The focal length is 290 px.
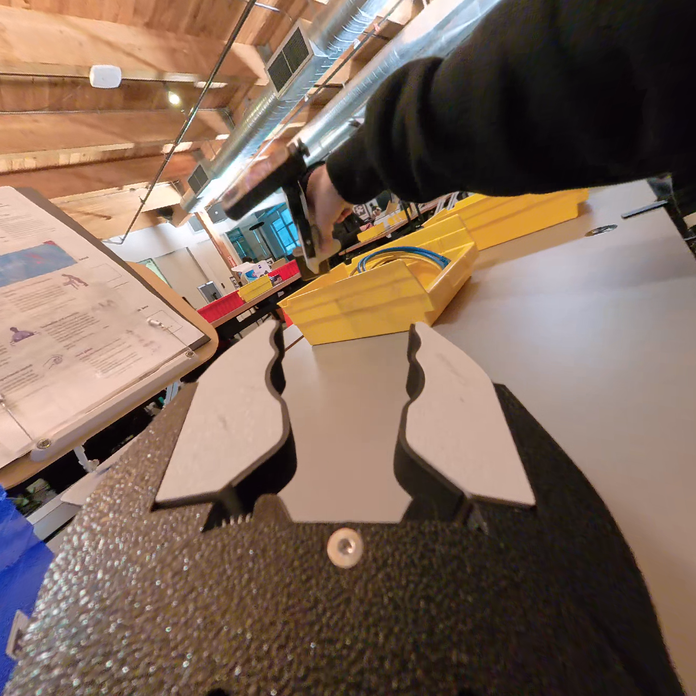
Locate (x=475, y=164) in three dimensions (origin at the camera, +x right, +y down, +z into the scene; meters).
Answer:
(0.114, -0.164, 0.262)

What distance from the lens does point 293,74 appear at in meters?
3.261

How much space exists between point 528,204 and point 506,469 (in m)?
0.663

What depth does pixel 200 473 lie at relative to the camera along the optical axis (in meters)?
0.064

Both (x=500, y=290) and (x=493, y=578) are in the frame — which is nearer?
(x=493, y=578)

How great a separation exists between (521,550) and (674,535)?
122 millimetres

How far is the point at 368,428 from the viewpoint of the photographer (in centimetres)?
26.5

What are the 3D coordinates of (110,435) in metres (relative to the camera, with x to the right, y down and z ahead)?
(-1.230, 0.453, 1.511)

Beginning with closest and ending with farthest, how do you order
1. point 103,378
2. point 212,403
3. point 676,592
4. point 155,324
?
point 212,403, point 676,592, point 103,378, point 155,324

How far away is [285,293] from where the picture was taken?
229.6 centimetres

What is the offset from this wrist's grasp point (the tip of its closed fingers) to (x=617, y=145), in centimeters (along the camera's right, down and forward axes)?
(19.3, -13.3, 6.5)

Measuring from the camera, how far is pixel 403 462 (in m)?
0.073

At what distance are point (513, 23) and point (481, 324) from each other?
24.5cm

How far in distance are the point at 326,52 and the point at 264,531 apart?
4.431 m

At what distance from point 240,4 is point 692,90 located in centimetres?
485.8

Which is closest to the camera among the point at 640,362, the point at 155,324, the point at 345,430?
the point at 640,362

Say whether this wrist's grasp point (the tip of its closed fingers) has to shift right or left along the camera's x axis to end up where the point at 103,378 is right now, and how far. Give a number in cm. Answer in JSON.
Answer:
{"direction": "left", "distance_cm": 33.2}

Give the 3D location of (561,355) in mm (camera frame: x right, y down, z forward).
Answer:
(171, 6, 234)

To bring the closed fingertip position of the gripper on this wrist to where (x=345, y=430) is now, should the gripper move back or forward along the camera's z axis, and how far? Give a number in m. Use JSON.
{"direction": "forward", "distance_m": 0.134}

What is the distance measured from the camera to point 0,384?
0.348 m

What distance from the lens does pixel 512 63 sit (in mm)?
210

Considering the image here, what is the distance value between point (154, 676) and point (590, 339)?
0.982ft

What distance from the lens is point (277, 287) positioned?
207.0 cm

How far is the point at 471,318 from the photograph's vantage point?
0.363 meters

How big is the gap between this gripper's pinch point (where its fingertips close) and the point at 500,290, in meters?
0.337

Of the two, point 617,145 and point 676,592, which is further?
point 617,145
